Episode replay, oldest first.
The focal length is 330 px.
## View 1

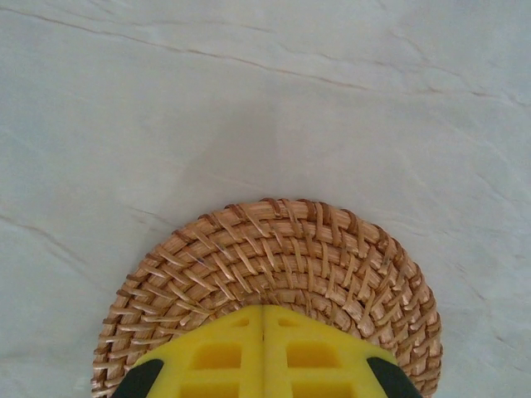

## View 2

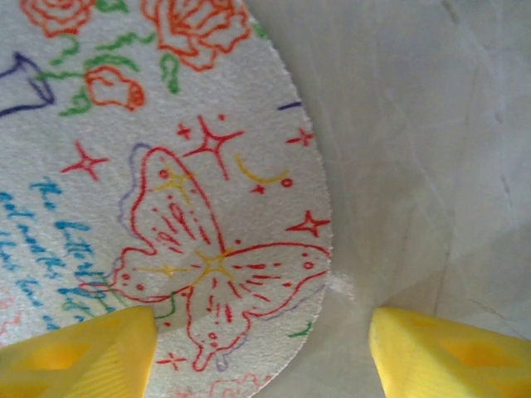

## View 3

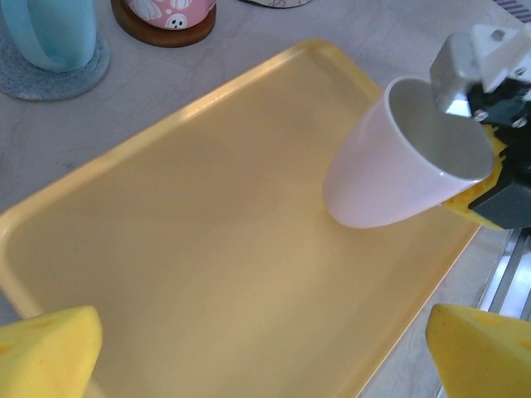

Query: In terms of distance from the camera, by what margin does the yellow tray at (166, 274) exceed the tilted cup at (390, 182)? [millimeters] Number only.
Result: 47
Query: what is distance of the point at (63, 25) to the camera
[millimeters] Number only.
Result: 244
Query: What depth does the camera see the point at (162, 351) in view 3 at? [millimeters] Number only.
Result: 230
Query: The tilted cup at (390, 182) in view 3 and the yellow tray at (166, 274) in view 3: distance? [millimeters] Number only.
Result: 174
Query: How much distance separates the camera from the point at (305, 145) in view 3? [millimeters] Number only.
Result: 323
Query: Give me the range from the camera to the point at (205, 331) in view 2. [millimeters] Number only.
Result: 95
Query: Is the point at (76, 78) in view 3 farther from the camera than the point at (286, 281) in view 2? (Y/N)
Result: Y
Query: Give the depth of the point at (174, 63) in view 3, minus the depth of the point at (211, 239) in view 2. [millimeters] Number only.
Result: 246
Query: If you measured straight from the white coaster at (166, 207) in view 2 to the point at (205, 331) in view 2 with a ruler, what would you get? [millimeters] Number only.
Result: 40
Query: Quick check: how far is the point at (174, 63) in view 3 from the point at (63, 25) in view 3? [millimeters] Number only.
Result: 105
